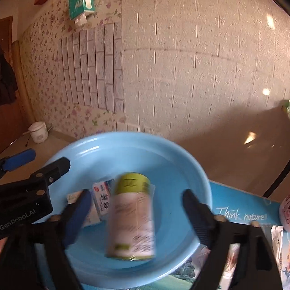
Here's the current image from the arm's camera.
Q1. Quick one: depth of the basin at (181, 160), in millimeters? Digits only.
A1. 217

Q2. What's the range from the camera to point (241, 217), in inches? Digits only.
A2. 8.1

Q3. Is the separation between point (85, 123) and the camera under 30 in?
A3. no

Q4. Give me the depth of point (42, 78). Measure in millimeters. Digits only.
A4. 1005

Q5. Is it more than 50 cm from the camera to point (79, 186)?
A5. no

